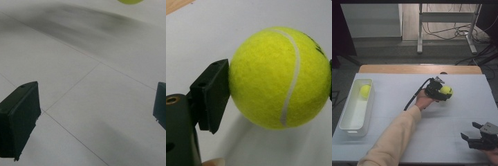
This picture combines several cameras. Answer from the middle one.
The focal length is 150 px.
Input: narrower than 2.5 centimetres, the yellow tennis ball located at <279, 76>? (Y/N)
Output: N
Input: How far away from the viewer does the yellow tennis ball located at <279, 76> sit in centimeters? A rough figure will do. Say it as you would aloud.
Output: seven centimetres
